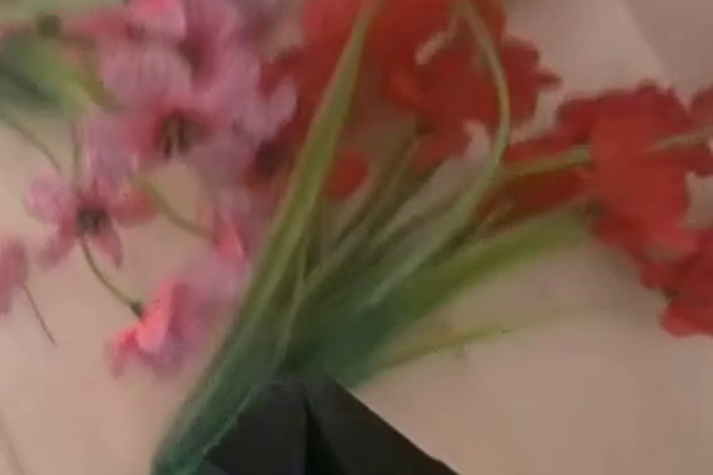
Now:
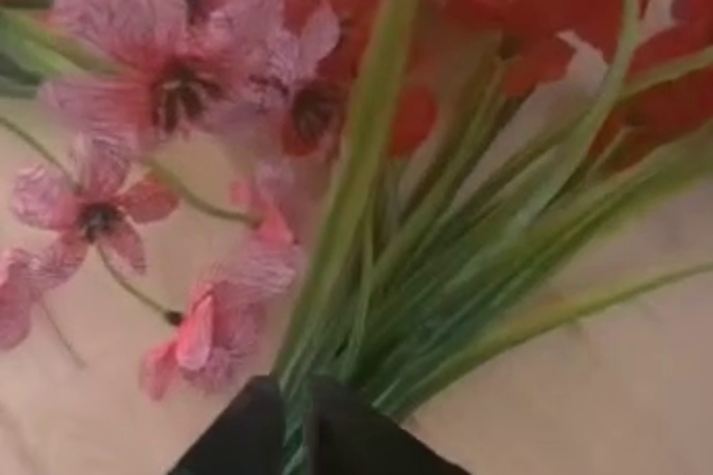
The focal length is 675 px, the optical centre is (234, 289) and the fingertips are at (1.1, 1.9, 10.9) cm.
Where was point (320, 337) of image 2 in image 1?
[254, 337]
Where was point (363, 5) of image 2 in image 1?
[316, 85]
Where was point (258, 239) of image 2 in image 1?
[215, 252]
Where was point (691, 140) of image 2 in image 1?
[548, 217]
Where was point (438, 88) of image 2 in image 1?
[367, 152]
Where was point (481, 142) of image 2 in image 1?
[398, 197]
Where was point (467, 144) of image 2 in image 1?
[386, 197]
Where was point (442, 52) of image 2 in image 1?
[372, 126]
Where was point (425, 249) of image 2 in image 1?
[347, 276]
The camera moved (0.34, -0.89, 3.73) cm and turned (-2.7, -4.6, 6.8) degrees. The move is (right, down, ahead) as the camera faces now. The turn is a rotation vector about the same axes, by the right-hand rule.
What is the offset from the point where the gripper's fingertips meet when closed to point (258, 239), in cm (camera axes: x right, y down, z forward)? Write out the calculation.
Same point in image 1: (215, 252)
Lens distortion: small
Corrected for the turn = (215, 252) rotated by (2.7, 4.6, -6.8) degrees = (263, 219)
Shift in y = 219 − 239 = -20 px
Pixels from centre = 219 − 289 = -70 px
Depth = (focal length × move down − pixels from centre × move ahead) ÷ shift = (675 × (-0.89) − (-70) × 3.73) ÷ (-20) = (-600.75 − (-261.1)) ÷ (-20) = -339.65 ÷ (-20) = 17.0 cm
Right of the camera = (x − centre x) × depth ÷ focal length = (258 − 234) × 17.0 ÷ 675 = 0.6 cm
Down from the camera = (y − centre y) × depth ÷ focal length = (239 − 289) × 17.0 ÷ 675 = -1.3 cm
From the fingertips = (right, down, depth) − fingertips = (0.6, -1.3, 17.0) − (1.1, 1.9, 10.9) = (-0.5, -3.2, 6.1) cm
Is that point where the fingertips would close? no
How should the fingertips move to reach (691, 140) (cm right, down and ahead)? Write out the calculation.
Same point in image 1: (548, 217)
Lens distortion: small
Corrected for the turn = (548, 217) rotated by (2.7, 4.6, -6.8) degrees = (606, 139)
Shift in x = 606 − 691 = -85 px
Pixels from centre = 606 − 234 = 372 px
Depth = (focal length × move right − pixels from centre × move ahead) ÷ shift = (675 × 0.34 − 372 × 3.73) ÷ (-85) = (229.5 − 1387.56) ÷ (-85) = -1158.06 ÷ (-85) = 13.6 cm
Right of the camera = (x − centre x) × depth ÷ focal length = (691 − 234) × 13.6 ÷ 675 = 9.2 cm
Down from the camera = (y − centre y) × depth ÷ focal length = (140 − 289) × 13.6 ÷ 675 = -3.0 cm
From the fingertips = (right, down, depth) − fingertips = (9.2, -3.0, 13.6) − (1.1, 1.9, 10.9) = (8.1, -4.9, 2.7) cm
Is that point where the fingertips would close? no
